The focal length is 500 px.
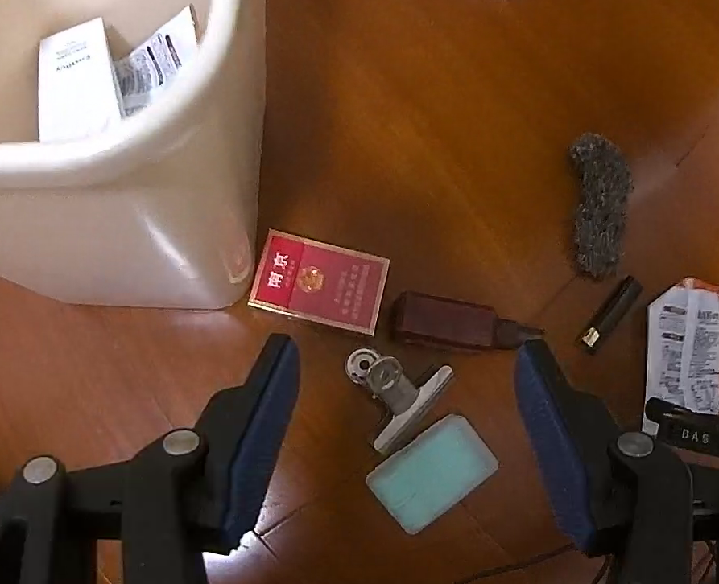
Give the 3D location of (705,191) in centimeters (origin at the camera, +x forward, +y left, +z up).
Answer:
(43.2, -36.9, 9.6)

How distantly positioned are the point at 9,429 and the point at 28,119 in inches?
9.37

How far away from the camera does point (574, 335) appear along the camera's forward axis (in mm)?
380

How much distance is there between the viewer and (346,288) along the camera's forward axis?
13.81 inches

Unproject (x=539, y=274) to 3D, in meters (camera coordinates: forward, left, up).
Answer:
(0.389, -0.147, 0.012)

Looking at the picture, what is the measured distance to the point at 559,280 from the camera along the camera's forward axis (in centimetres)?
38.9

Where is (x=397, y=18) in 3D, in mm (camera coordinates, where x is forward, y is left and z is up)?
(438, -34, 268)

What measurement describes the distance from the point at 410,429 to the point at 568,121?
0.321 meters

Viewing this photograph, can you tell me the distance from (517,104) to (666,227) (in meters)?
0.190

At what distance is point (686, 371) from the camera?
36.1cm

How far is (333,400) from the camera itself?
350 millimetres

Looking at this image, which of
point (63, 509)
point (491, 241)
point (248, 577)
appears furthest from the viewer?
point (491, 241)

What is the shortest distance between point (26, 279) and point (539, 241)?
38.6 cm

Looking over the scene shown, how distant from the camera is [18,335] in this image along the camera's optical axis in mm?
334

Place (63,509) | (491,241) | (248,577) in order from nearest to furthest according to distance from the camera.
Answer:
(63,509)
(248,577)
(491,241)

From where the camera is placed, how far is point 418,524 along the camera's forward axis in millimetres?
332

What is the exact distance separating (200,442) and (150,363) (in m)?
0.292

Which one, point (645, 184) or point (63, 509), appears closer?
point (63, 509)

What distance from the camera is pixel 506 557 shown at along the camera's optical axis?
1.088 ft

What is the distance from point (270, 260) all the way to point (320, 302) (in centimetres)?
4.7

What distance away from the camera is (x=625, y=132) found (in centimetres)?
43.6

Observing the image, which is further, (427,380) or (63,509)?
(427,380)

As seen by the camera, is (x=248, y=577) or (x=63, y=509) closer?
(x=63, y=509)
